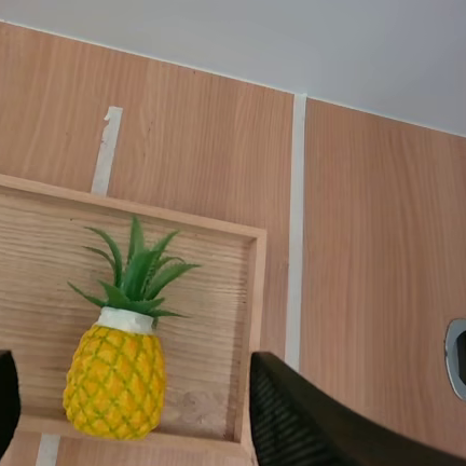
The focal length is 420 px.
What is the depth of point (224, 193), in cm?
34.6
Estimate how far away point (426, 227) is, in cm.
37.6
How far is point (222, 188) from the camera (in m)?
0.35
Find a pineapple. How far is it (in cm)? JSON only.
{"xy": [114, 392], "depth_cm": 22.5}
